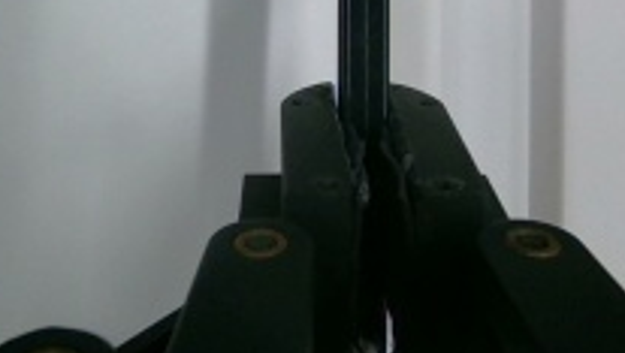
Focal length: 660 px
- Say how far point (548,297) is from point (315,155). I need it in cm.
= 3
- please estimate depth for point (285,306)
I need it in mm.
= 63
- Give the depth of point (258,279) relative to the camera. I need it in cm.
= 7
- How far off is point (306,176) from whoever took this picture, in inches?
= 3
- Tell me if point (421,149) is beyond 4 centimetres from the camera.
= yes
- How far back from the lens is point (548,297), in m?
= 0.06
